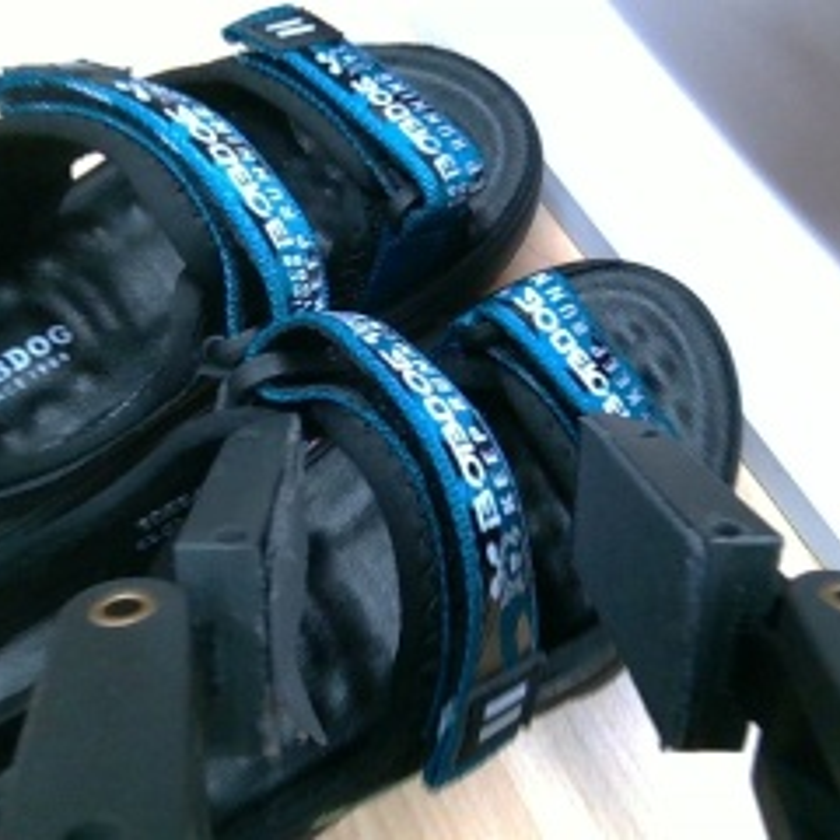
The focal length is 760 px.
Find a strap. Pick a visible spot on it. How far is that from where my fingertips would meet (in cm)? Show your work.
Where the fingertips would meet: at (436, 463), depth ~ 11.2 cm
Strap: at (194, 141), depth ~ 13.7 cm
Ahead = object depth - fingertip depth = 13.7 - 11.2 = 2.5 cm
Right of the fingertips ~ -4.2 cm
Down from the fingertips ~ -5.7 cm
Distance = sqrt(ahead**2 + right**2 + down**2) = sqrt(2.5**2 + (-4.2)**2 + (-5.7)**2) = 7.5 cm
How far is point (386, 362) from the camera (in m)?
0.103
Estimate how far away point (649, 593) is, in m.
0.081
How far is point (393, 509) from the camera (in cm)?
10.0
